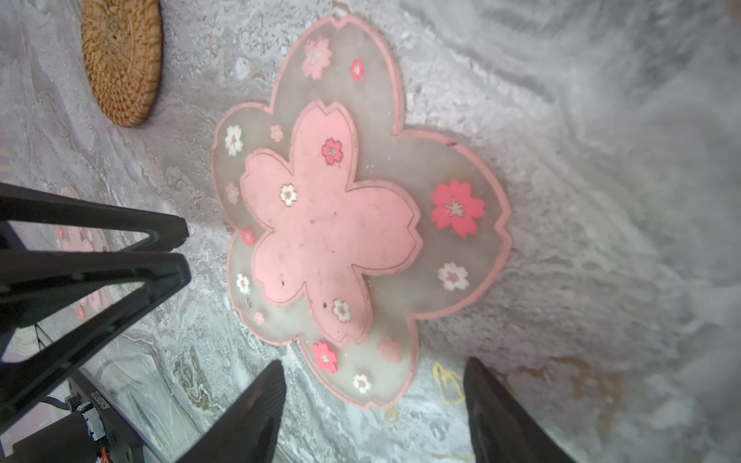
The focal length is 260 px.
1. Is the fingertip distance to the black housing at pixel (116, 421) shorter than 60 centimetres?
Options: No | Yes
Yes
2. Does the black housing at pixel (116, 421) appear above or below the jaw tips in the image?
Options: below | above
below
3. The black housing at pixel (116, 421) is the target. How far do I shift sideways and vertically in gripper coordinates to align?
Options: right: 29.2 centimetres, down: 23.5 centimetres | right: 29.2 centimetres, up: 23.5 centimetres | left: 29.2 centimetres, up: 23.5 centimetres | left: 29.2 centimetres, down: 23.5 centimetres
left: 29.2 centimetres, down: 23.5 centimetres
